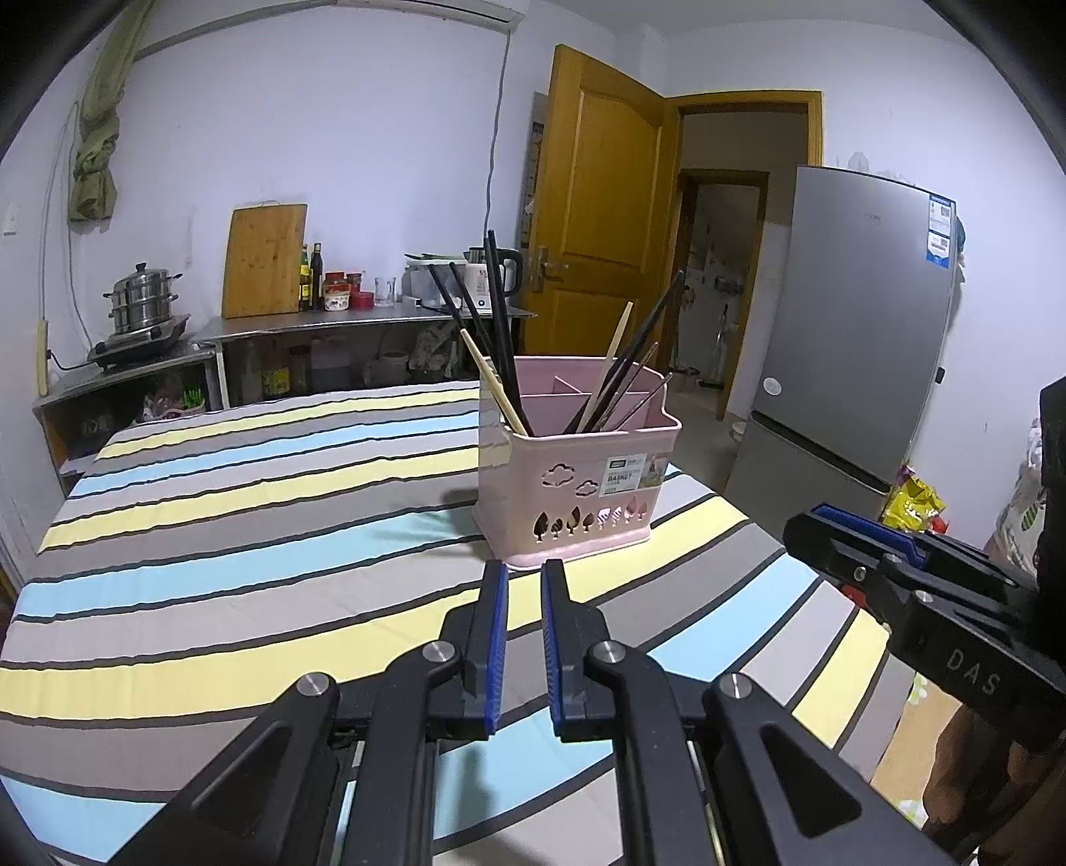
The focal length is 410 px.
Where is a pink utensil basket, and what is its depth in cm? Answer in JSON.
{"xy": [553, 494], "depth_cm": 28.9}
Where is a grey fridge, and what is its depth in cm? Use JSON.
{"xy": [860, 323], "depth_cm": 72.8}
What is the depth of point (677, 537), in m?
0.36
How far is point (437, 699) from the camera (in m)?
0.07
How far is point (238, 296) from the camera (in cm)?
116.5
